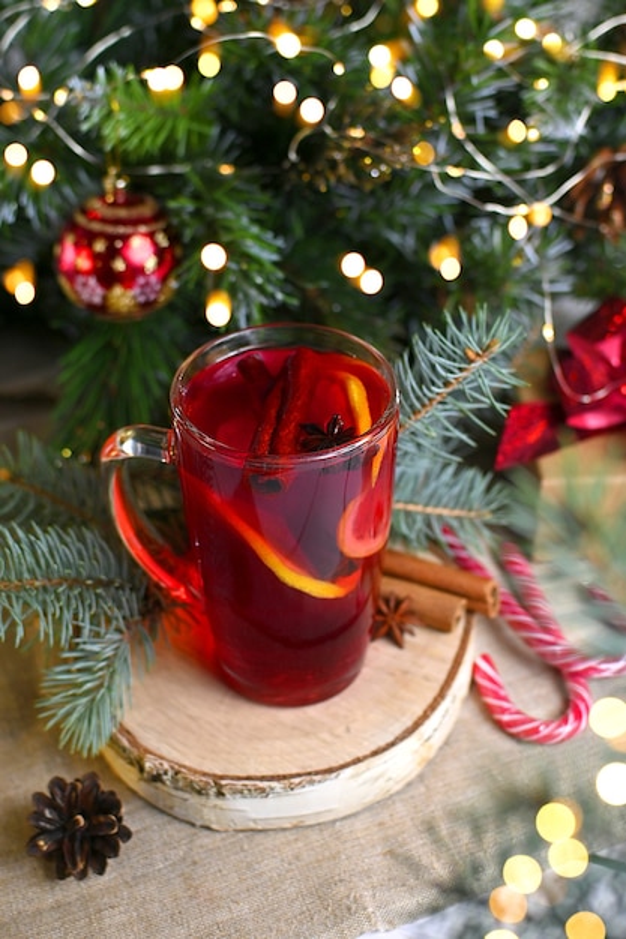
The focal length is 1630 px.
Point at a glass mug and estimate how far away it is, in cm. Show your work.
Pixel: (275, 504)
Edges: (272, 324), (275, 702)
Apparent size = sqrt((275 - 272)**2 + (702 - 324)**2) = 378 px
Actual size ~ 13.7 cm
Depth = focal length * actual size / apparent size = 1630 * 13.7 / 378 = 59.1 cm
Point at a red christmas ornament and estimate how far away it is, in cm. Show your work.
Pixel: (117, 255)
Edges: (116, 177), (119, 320)
Apparent size = sqrt((119 - 116)**2 + (320 - 177)**2) = 143 px
Actual size ~ 6.0 cm
Depth = focal length * actual size / apparent size = 1630 * 6.0 / 143 = 68.4 cm
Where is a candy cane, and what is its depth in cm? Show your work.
Pixel: (544, 650)
Edges: (451, 531), (562, 740)
Apparent size = sqrt((562 - 451)**2 + (740 - 531)**2) = 237 px
Actual size ~ 9.5 cm
Depth = focal length * actual size / apparent size = 1630 * 9.5 / 237 = 65.3 cm
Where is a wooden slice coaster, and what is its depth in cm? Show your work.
Pixel: (290, 744)
Edges: (116, 771), (461, 702)
Apparent size = sqrt((461 - 116)**2 + (771 - 702)**2) = 352 px
Actual size ~ 13.2 cm
Depth = focal length * actual size / apparent size = 1630 * 13.2 / 352 = 61.1 cm
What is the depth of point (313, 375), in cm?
59.5
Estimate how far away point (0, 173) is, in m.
0.689
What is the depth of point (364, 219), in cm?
76.0
